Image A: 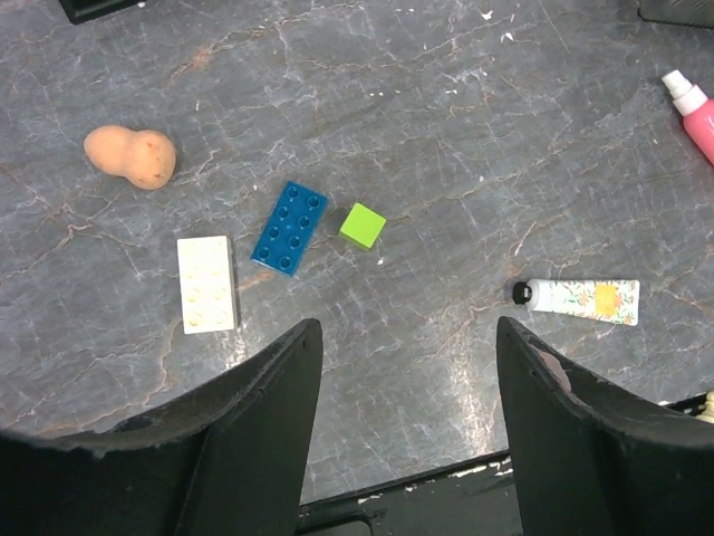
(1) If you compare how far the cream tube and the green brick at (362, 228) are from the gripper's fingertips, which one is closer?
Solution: the green brick
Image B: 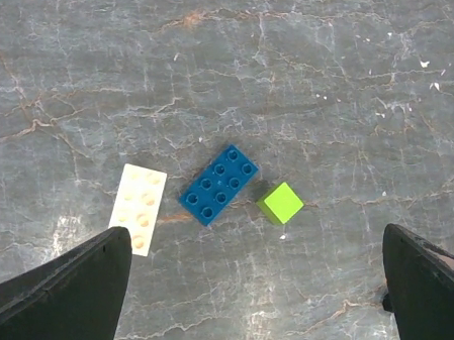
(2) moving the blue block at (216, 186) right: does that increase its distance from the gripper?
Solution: no
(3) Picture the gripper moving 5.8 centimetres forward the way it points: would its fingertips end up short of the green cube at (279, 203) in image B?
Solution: yes
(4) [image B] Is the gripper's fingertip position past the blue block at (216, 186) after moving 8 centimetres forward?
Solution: no
